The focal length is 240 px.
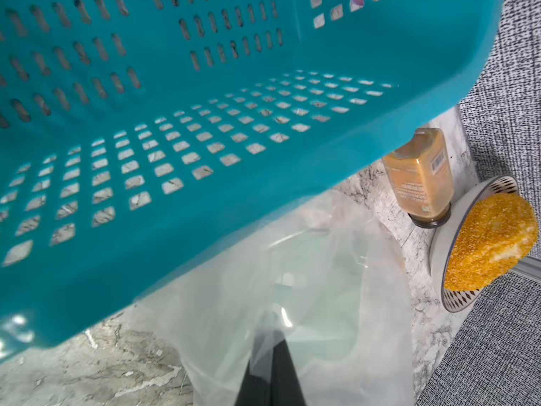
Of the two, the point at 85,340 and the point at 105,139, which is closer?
the point at 105,139

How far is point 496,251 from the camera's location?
0.318 m

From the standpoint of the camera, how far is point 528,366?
502 millimetres

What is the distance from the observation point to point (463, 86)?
106 mm

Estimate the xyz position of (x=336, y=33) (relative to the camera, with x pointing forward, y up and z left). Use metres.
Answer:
(0.149, 0.099, -0.041)

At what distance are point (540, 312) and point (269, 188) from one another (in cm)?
77.4

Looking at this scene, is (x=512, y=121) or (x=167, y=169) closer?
(x=167, y=169)

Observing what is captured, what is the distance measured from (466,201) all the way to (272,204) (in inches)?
14.07

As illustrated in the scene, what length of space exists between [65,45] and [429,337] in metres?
0.614

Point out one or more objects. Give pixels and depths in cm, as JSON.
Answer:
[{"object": "teal basket", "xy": [138, 138], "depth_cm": 11.0}]

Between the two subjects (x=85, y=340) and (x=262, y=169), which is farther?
(x=85, y=340)

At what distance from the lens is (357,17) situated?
13.8cm

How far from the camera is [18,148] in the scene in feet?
0.373

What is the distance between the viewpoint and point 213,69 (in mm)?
149

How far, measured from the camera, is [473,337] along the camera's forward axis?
573 millimetres

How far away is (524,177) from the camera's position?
15.15 inches

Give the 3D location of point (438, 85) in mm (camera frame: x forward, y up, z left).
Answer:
(99, 45, -68)

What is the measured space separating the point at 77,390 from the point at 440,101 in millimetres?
267
